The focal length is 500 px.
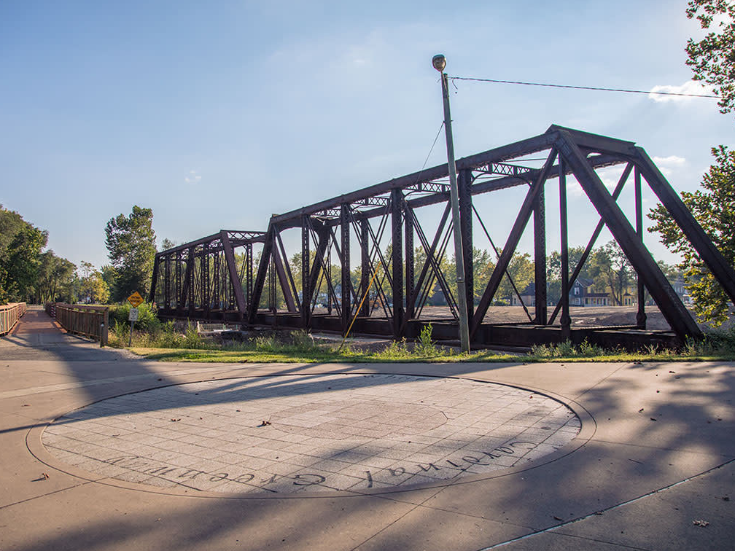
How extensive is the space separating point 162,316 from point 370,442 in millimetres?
42806

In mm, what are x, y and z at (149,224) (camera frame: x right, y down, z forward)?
(-33165, -7807, 73959)

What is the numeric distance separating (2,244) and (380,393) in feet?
256

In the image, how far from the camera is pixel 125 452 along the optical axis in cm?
521

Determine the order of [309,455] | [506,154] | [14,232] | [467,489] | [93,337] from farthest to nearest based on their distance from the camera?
1. [14,232]
2. [93,337]
3. [506,154]
4. [309,455]
5. [467,489]

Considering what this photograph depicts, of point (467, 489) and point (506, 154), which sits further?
point (506, 154)

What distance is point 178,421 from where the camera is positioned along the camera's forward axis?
6.56 meters

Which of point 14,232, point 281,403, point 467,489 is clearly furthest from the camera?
point 14,232

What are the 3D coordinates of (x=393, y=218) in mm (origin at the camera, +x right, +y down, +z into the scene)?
(884, -2001, 17464)

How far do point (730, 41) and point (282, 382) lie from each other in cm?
1751

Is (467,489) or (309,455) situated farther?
(309,455)

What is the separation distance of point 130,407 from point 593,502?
655 centimetres

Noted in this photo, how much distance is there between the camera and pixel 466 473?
4385 millimetres

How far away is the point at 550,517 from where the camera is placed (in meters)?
3.46

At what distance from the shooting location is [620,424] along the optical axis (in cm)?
566

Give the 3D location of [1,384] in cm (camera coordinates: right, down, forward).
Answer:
(-722, 215, 948)

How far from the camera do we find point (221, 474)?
4488 mm

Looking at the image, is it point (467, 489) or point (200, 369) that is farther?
point (200, 369)

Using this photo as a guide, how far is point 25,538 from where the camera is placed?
10.5ft

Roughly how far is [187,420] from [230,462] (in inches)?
82.4

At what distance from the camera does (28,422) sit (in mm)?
6506

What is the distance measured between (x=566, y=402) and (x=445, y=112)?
9617mm

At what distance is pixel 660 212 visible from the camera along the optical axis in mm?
15803
